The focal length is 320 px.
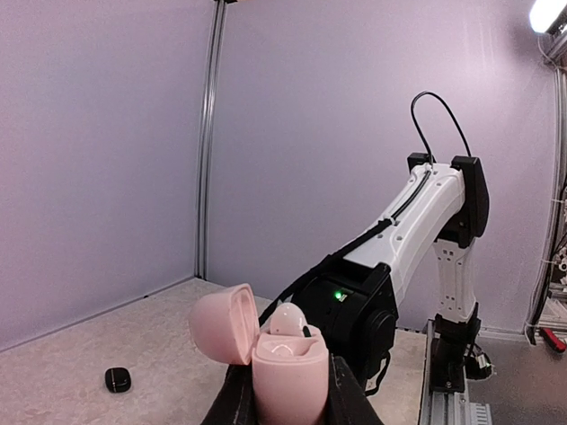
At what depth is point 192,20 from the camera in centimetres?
83.4

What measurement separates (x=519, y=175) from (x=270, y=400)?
0.82m

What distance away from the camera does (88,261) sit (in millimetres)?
651

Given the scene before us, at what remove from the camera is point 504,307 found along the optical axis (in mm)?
667

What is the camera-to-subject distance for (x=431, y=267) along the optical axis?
29.64 inches

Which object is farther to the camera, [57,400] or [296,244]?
[296,244]

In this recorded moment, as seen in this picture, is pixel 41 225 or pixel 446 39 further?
pixel 446 39

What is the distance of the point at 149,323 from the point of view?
0.66 metres

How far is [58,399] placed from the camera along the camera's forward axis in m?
0.35

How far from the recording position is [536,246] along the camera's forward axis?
2.033 feet

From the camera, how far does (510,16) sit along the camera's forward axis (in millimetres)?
568

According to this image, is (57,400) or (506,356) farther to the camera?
(506,356)

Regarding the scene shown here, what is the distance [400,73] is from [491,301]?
25.14 inches

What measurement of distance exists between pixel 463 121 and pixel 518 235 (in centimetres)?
31.9

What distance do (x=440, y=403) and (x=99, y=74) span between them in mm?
963

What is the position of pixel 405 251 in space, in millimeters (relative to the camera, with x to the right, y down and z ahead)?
(108, 34, 265)

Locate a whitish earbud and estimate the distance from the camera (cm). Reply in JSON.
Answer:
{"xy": [285, 318], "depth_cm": 9.6}

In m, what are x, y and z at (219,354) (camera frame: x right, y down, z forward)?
(-0.019, 0.042, 0.087)
